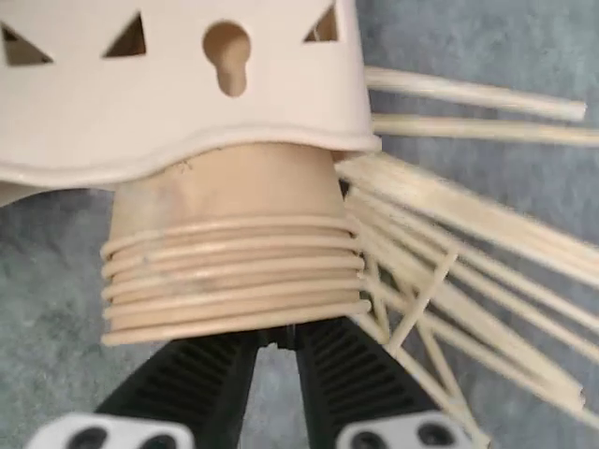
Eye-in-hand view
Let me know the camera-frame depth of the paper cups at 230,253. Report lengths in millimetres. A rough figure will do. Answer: roughly 91 millimetres
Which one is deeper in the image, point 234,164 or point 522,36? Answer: point 522,36
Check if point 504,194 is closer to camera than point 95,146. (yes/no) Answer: no
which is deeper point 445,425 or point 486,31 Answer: point 486,31
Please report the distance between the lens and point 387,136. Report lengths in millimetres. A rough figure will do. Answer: roughly 211 millimetres
